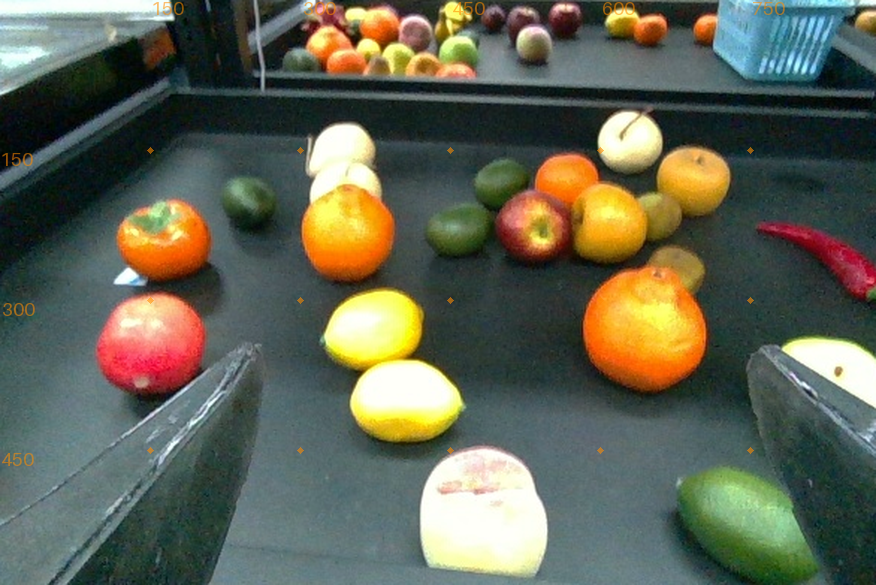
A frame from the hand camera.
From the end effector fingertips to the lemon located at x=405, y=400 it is 364 mm.
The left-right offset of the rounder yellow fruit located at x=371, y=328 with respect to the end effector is 80 mm to the left.
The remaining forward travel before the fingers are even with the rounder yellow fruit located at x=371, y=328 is 327 mm.
